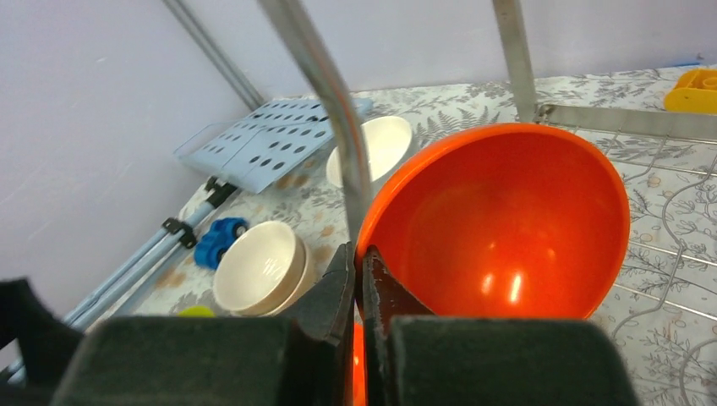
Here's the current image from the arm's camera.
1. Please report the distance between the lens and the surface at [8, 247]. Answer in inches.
23.5 in
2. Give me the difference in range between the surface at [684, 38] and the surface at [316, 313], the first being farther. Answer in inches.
13.4 in
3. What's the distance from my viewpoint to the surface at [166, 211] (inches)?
31.1 in
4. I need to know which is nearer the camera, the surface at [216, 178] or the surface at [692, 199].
the surface at [692, 199]
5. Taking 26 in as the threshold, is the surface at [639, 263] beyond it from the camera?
nope
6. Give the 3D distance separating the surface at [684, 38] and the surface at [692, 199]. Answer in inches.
8.6 in
